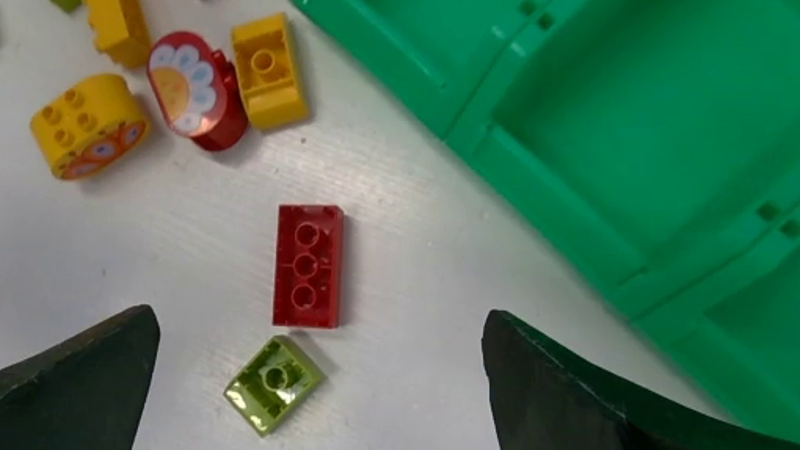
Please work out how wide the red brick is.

3.5 centimeters

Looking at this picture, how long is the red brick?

6.4 centimeters

